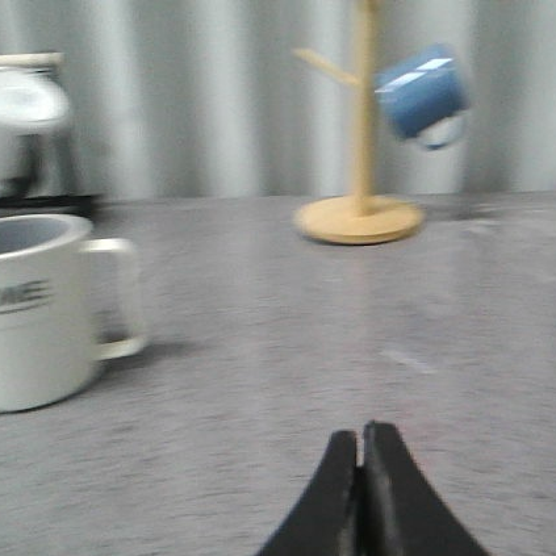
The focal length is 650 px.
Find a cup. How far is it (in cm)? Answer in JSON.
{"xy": [24, 345], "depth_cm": 36.3}
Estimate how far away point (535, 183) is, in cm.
80.0
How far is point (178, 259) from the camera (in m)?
0.607
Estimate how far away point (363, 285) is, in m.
0.531
